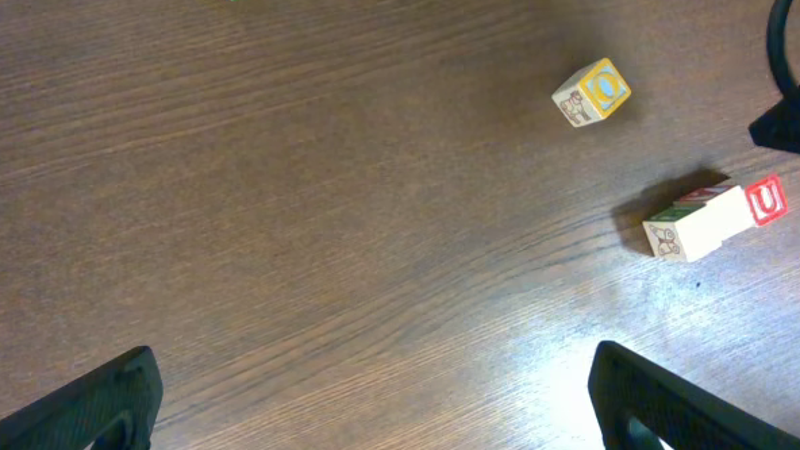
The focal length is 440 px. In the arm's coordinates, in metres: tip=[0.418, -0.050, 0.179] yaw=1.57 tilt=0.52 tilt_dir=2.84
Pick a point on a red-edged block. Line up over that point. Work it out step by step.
Red-edged block: at (765, 193)
Spot straight below the gripper: (326, 276)
Gap right in the image ≈ 0.309 m
Gap up in the image ≈ 0.057 m
Image right, in the arm's axes = (cos(yaw), sin(yaw)) = (cos(1.57), sin(1.57)) = (0.001, 1.000)
Image up, in the arm's axes = (-sin(yaw), cos(yaw)) = (-1.000, 0.001)
Move = gap right × image right + gap up × image up = 0.309 × (0.001, 1.000) + 0.057 × (-1.000, 0.001) = (-0.057, 0.309) m
Goal = tip + move = (0.418, -0.050) + (-0.057, 0.309) = (0.361, 0.259) m
Distance to move = √((-0.057)² + 0.309²) = 0.314 m
Lined up before moving (within 0.02 m)? 0.314 ≥ 0.02, so no
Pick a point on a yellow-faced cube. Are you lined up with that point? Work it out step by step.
Yellow-faced cube: at (591, 95)
Spot straight below the gripper: (326, 276)
Gap right in the image ≈ 0.168 m
Gap up in the image ≈ 0.119 m
Image right, in the arm's axes = (cos(yaw), sin(yaw)) = (cos(1.57), sin(1.57)) = (0.001, 1.000)
Image up, in the arm's axes = (-sin(yaw), cos(yaw)) = (-1.000, 0.001)
Move = gap right × image right + gap up × image up = 0.168 × (0.001, 1.000) + 0.119 × (-1.000, 0.001) = (-0.119, 0.168) m
Goal = tip + move = (0.418, -0.050) + (-0.119, 0.168) = (0.299, 0.118) m
Distance to move = √((-0.119)² + 0.168²) = 0.206 m
Lined up (within 0.02 m)? 0.206 ≥ 0.02, so no
